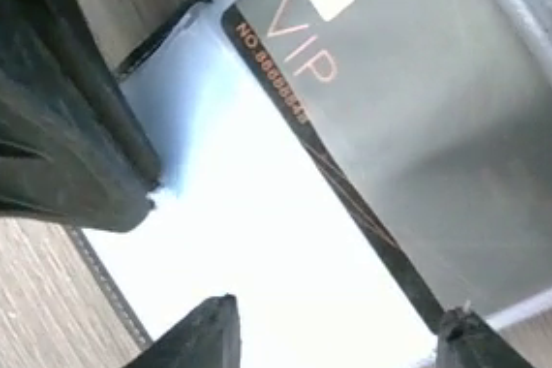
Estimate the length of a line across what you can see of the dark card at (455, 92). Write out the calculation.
Physical span: about 5.1 cm
Edge pixels: (330, 179), (526, 44)
Span in the image = sqrt((526 - 330)^2 + (179 - 44)^2) = 238 px
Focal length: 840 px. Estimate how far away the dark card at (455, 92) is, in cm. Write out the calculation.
Depth = focal length * physical span / span in the image = 840 * 5.1 / 238 = 18.0 cm
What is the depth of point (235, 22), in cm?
18.1
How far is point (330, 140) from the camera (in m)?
0.181
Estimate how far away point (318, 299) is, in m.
0.199
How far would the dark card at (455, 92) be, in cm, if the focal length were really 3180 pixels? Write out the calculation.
Depth = focal length * physical span / span in the image = 3180 * 5.1 / 238 = 68.1 cm
